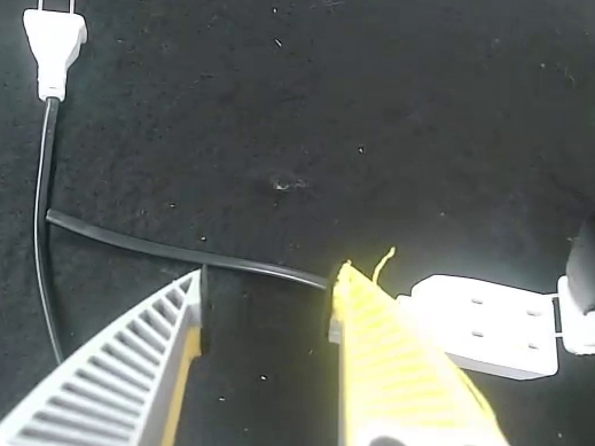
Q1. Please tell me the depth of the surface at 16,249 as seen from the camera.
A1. 0.177 m.

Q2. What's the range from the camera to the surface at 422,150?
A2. 0.241 m.

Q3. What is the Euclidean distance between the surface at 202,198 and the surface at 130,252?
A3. 0.035 m.

